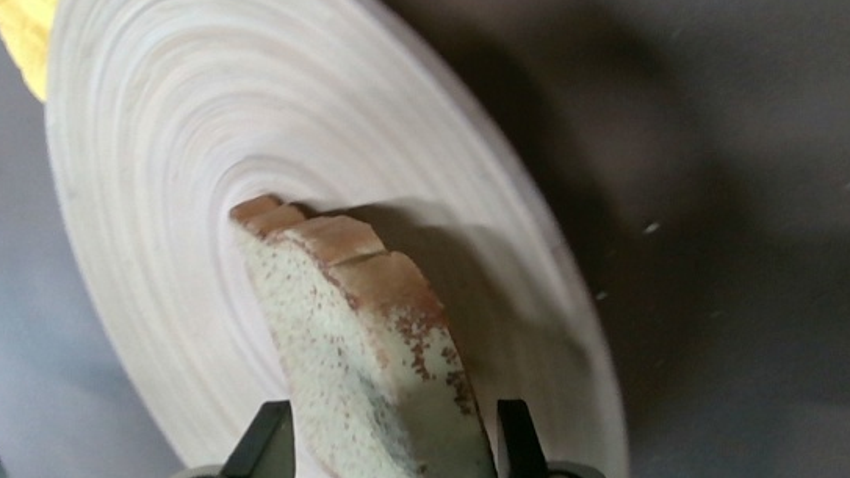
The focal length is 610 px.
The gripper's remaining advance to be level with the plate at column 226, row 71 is seventy-two millimetres.
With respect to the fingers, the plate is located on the left.
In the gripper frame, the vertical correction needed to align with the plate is one hundred two millimetres up.
